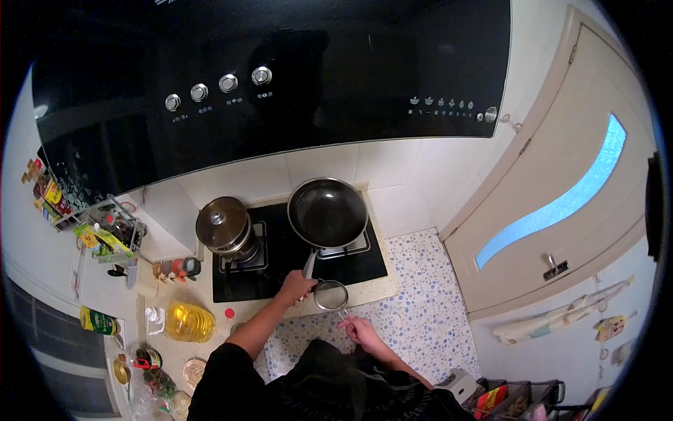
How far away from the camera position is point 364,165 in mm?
1000

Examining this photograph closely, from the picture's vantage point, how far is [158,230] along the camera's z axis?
66.4 centimetres

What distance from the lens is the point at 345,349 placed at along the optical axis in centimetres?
129.5

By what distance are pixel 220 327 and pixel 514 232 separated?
168.3 cm

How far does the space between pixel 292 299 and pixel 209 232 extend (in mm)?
402

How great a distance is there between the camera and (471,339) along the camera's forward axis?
49.85 inches

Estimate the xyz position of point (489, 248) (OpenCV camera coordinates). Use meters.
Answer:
(1.166, 0.316, 1.260)

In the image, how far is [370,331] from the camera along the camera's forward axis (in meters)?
0.51

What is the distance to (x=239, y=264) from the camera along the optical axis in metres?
0.82

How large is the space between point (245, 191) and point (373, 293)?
724 mm

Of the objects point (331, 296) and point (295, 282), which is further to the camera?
point (331, 296)

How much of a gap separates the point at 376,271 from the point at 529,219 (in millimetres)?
1006

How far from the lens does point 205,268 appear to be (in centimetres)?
86.9

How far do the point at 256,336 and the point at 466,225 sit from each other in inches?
63.07

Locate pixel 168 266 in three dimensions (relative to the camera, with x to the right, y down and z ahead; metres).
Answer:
(-0.773, 0.290, 0.783)

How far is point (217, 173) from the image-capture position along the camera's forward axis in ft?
2.94

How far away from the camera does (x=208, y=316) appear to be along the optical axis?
70.0 centimetres

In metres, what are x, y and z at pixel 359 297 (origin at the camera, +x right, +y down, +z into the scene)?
(0.116, 0.377, 0.829)

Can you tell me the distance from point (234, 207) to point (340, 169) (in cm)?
48.9
